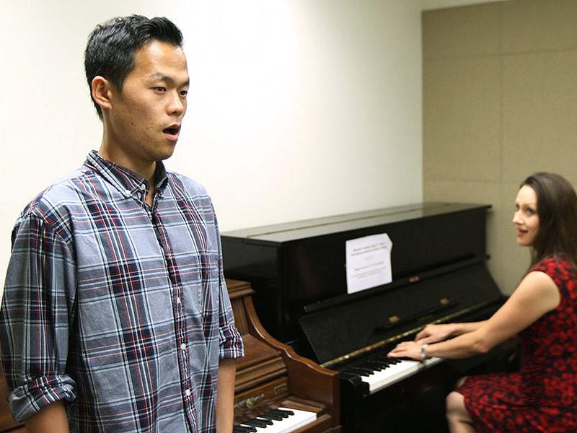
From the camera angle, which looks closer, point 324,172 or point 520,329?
point 520,329

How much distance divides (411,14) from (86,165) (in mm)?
3257

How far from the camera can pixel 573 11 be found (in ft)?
12.6

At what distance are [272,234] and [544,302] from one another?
1.11 m

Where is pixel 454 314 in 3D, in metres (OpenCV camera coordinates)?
(0.81, 0.48, 3.66)

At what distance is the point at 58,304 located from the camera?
128 cm

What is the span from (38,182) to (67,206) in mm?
1382

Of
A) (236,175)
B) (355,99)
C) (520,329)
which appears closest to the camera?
(520,329)

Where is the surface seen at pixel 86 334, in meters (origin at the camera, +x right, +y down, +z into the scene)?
(-0.35, 0.20, 1.31)

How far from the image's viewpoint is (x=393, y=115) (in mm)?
4206

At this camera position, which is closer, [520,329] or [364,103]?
[520,329]

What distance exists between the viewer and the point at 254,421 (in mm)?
2547

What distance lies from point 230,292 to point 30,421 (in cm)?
160

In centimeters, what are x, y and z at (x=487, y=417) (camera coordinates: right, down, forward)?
(77, 78, 289)

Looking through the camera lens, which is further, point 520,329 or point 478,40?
point 478,40

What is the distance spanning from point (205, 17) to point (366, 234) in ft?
3.79

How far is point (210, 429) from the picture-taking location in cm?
152

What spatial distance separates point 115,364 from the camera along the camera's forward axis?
1325mm

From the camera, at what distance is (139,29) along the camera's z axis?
4.53 ft

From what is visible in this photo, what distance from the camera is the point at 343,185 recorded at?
3908 mm

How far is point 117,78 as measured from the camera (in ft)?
4.48

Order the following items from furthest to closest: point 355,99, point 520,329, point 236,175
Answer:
point 355,99
point 236,175
point 520,329

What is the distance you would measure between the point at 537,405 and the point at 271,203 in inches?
57.0
